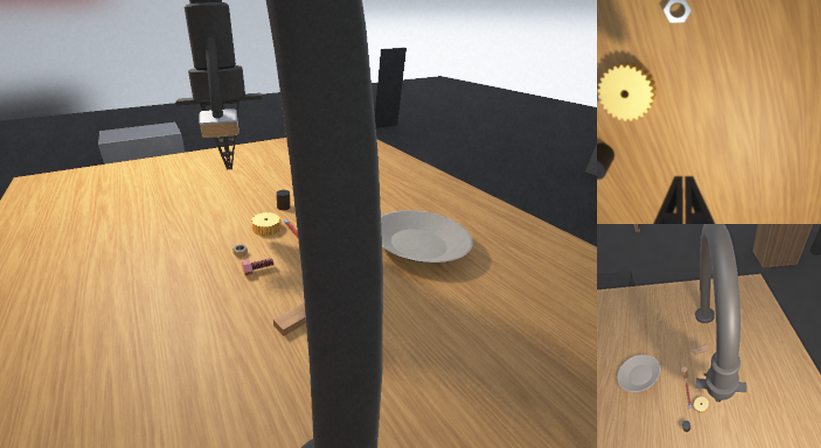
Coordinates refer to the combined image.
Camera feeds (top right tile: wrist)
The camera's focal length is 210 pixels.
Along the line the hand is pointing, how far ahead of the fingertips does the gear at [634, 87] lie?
9.0 centimeters along the approach axis.
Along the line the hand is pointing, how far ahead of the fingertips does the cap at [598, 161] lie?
7.6 centimeters along the approach axis.
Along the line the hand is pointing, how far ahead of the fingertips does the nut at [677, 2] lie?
10.0 centimeters along the approach axis.
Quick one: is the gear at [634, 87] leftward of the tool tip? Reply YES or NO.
YES.
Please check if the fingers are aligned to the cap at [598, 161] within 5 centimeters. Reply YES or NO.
NO.
